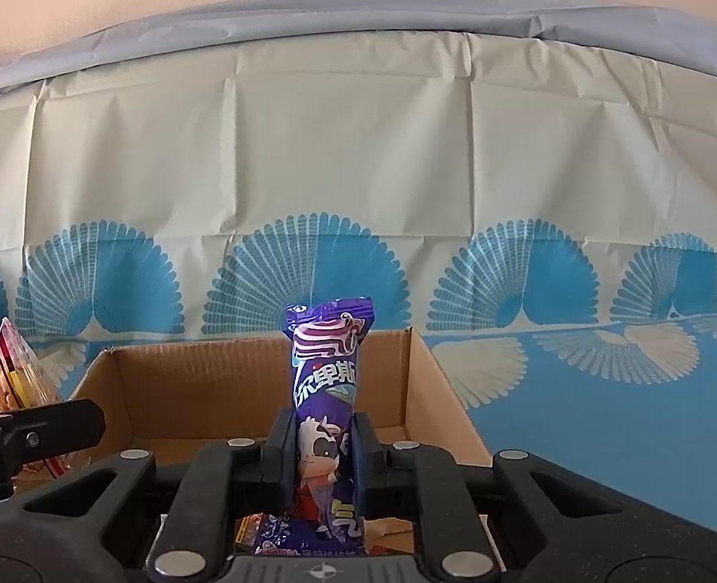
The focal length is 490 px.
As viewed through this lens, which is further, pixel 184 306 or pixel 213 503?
pixel 184 306

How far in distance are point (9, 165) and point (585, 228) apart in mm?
866

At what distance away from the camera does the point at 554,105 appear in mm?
645

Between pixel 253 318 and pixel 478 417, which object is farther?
pixel 253 318

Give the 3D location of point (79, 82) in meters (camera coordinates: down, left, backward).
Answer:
(-0.310, 0.399, -0.578)

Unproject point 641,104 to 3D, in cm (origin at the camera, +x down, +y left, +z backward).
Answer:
(-30.5, -46.6, -65.7)

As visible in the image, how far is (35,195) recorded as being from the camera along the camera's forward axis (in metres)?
0.57

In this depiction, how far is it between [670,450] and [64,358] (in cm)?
75.7

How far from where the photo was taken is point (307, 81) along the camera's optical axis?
1.997 ft

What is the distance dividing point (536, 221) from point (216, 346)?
1.580 feet

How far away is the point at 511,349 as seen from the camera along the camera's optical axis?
25.31 inches

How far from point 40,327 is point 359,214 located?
0.47 metres

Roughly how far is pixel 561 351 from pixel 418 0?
22.34 inches

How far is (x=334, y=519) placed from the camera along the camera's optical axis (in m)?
0.12

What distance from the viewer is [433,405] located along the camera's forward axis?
368 millimetres

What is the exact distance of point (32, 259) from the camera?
1.869 ft

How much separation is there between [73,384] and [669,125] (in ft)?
3.25

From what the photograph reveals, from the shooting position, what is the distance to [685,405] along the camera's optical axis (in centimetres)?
48.8

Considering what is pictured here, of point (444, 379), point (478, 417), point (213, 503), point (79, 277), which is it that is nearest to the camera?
point (213, 503)

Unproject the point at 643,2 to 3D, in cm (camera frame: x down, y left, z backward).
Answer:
(-58.6, -58.8, -73.4)

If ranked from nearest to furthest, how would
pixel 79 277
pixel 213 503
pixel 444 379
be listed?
pixel 213 503 → pixel 444 379 → pixel 79 277

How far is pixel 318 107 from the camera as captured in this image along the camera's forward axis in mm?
614

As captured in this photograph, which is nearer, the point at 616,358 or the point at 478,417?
the point at 478,417
